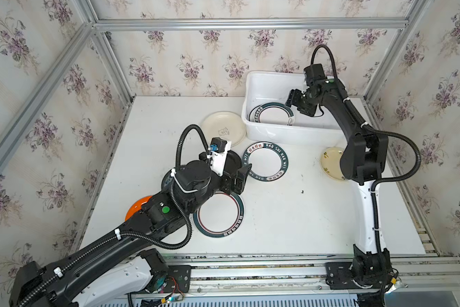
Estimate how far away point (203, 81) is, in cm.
121.9
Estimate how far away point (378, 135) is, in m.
0.62
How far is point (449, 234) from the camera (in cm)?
81.6
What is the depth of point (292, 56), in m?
1.15
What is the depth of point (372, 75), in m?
1.21
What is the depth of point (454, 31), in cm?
81.5
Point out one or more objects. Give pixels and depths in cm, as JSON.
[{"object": "aluminium frame", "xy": [404, 23], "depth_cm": 98.8}]
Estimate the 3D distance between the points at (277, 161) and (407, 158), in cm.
53.1
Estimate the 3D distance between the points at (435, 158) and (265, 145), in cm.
60.4
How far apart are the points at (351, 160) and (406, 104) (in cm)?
60.0
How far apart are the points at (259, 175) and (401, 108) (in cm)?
66.9
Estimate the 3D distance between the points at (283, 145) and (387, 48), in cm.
61.8
